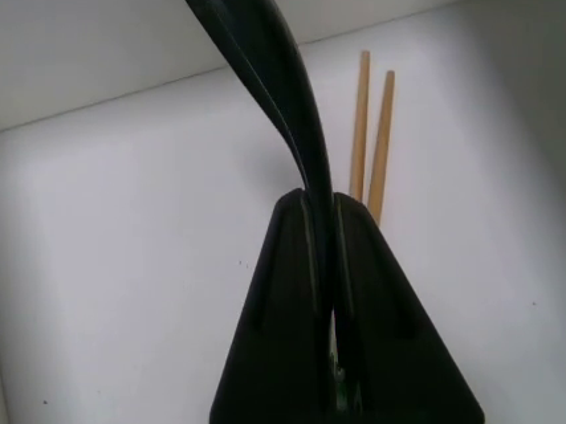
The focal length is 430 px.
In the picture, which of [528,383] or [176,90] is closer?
[528,383]

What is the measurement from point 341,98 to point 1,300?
0.19m

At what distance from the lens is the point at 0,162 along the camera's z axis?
8.56 inches

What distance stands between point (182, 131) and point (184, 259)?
66mm

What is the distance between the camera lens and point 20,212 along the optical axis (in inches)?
8.20

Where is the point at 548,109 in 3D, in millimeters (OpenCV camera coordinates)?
(139, -54, 225)

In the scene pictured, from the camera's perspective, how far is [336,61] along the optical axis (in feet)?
0.77

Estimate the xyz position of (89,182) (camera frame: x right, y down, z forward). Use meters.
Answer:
(-0.095, -0.015, 0.212)

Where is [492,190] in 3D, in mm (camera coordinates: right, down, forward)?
(103, -11, 212)

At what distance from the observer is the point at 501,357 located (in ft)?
0.61

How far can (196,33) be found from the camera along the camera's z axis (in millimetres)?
208

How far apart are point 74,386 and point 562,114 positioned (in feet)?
0.88

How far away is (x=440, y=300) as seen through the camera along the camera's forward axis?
0.641 ft

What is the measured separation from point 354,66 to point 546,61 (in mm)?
105

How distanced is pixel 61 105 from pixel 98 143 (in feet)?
0.09

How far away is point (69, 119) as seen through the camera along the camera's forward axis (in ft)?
0.73

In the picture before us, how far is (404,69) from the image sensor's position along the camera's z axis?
234 millimetres

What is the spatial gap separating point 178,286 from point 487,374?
5.55 inches

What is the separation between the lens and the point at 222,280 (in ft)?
0.65
